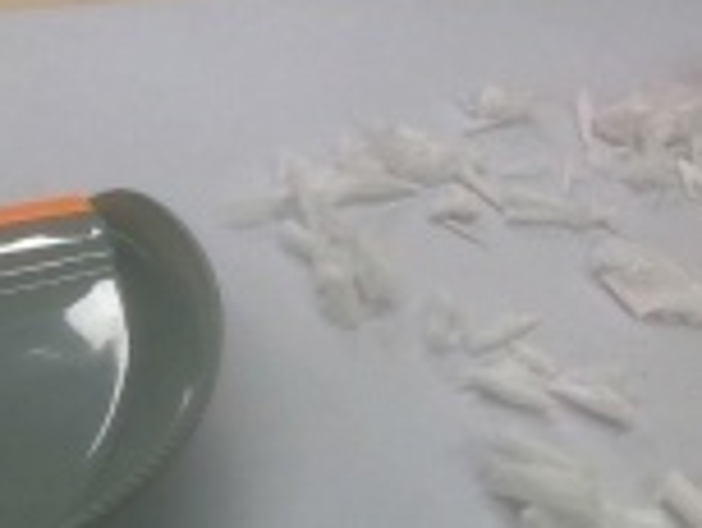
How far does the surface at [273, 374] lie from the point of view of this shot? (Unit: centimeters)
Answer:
24.8
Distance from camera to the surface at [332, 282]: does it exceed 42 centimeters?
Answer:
no
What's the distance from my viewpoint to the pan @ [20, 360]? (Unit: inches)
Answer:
9.3
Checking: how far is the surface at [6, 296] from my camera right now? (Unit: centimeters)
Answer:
25.0
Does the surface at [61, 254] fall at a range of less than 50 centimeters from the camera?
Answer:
yes
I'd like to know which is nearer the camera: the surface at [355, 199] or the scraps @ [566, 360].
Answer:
scraps @ [566, 360]
